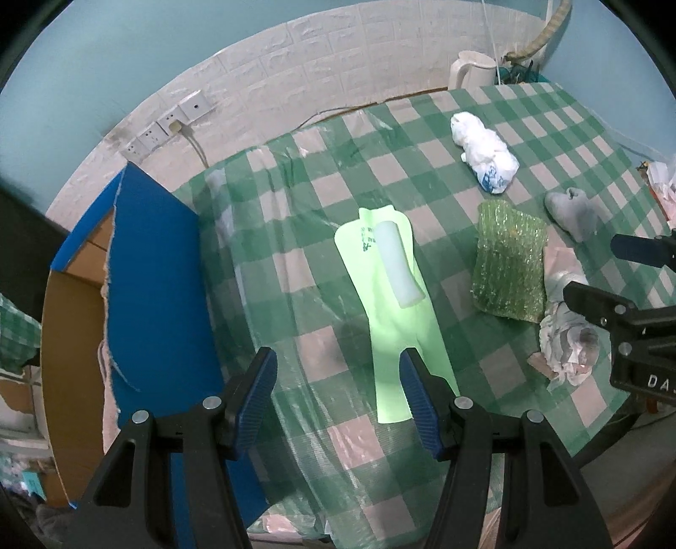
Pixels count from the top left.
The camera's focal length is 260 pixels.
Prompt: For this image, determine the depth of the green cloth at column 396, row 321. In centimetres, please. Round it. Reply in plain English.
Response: The estimated depth of the green cloth at column 396, row 321 from the camera is 18cm.

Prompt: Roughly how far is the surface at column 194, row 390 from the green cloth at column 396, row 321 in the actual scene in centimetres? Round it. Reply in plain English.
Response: The segment joining the surface at column 194, row 390 and the green cloth at column 396, row 321 has a length of 15cm.

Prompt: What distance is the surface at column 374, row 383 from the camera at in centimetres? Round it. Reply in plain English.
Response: From where the picture was taken, the surface at column 374, row 383 is about 17cm away.

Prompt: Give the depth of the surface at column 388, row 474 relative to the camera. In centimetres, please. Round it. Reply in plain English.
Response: The surface at column 388, row 474 lies at roughly 14cm from the camera.

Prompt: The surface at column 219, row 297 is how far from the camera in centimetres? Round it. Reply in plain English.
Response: The photo places the surface at column 219, row 297 at a depth of 21cm.

